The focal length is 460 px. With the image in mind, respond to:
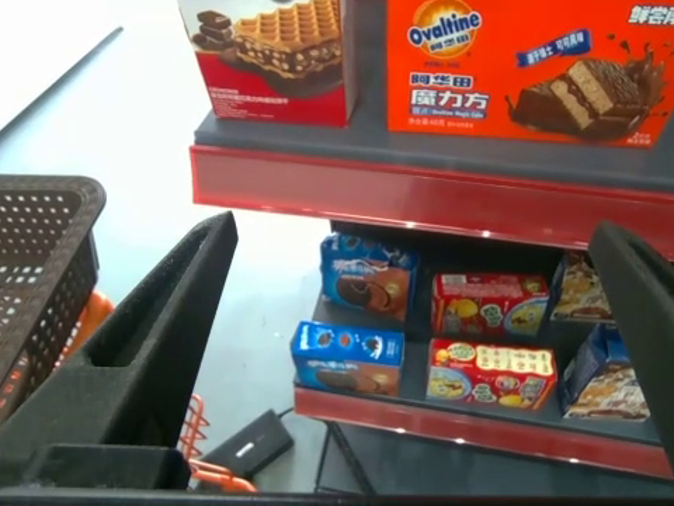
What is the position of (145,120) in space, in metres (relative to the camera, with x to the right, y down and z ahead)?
(-0.866, -0.605, 2.173)

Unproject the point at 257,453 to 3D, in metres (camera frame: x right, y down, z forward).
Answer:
(-0.179, 0.458, 1.062)

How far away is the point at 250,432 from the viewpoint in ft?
3.584

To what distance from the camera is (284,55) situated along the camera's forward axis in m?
0.288

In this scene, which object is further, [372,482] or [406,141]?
[372,482]

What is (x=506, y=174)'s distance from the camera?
0.282 meters

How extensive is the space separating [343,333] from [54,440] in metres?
0.519

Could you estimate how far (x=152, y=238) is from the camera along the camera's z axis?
170.7 cm

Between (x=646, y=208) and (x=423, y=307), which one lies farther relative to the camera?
(x=423, y=307)

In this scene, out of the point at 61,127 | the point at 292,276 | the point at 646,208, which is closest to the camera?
the point at 646,208

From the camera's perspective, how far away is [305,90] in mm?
303

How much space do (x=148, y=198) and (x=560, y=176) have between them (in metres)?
1.802

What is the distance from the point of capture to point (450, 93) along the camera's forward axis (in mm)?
282

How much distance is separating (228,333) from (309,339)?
33.82 inches

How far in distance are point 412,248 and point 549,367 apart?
24.6 centimetres

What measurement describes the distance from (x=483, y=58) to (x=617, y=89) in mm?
81

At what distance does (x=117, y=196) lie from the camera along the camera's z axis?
6.098 feet

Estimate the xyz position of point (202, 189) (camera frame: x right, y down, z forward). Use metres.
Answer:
(-0.093, -0.045, 0.333)

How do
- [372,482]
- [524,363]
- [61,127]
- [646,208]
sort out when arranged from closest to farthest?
[646,208] < [524,363] < [372,482] < [61,127]

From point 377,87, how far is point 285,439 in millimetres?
936

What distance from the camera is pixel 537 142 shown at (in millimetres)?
291

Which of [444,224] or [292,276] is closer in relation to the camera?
[444,224]

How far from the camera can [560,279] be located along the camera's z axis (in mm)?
625
